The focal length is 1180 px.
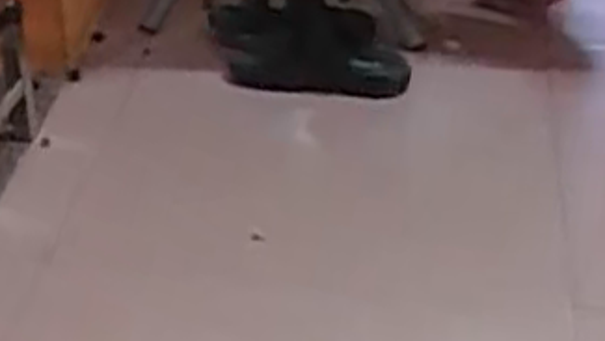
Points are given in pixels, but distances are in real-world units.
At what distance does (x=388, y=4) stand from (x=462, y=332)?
61.5cm

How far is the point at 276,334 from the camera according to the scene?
4.725 feet

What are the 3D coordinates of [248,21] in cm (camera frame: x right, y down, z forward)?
(-8.6, -23.9, 189.7)

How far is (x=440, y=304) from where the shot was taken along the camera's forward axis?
151.2cm

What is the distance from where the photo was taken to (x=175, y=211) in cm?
148.9

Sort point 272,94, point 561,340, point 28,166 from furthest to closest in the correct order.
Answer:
point 272,94 → point 28,166 → point 561,340

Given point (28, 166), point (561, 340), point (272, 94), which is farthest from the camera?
point (272, 94)

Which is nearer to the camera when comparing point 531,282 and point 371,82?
point 531,282

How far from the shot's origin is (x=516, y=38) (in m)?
1.993

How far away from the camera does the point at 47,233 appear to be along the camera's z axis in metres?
1.515

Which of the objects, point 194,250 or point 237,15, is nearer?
point 194,250

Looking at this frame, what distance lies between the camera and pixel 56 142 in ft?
5.372

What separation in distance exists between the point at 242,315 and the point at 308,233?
13.5 centimetres

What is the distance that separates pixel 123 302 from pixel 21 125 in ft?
1.214

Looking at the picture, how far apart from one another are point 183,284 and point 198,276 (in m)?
0.021

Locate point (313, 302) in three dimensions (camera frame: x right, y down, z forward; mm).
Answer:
(13, 163, 1482)

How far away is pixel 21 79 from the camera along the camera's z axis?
1689 millimetres

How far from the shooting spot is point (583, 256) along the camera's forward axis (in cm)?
141.7

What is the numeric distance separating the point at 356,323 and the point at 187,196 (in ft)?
0.862

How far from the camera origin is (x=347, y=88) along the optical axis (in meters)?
1.742

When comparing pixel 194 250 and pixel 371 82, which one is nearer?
pixel 194 250

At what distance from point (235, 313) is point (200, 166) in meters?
0.187

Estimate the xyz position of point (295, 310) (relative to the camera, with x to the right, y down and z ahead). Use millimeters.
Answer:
(-10, 170, 1462)
